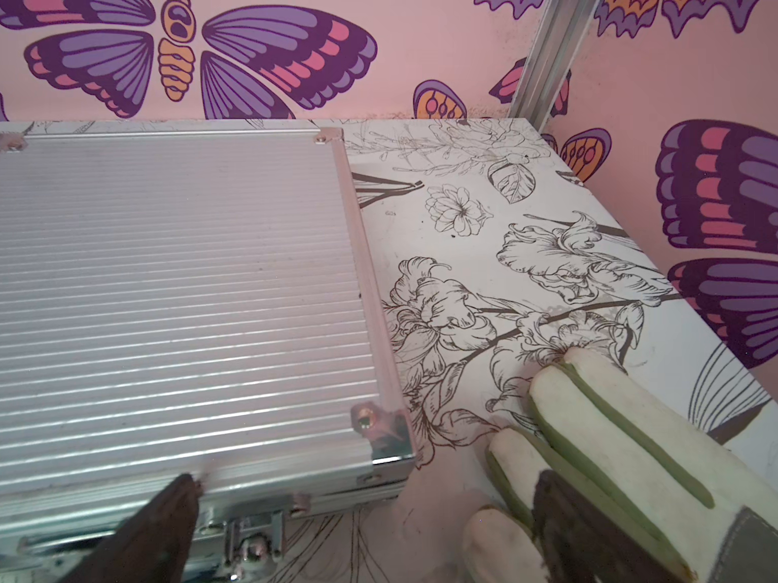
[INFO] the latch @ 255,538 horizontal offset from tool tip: 3.6 cm left.
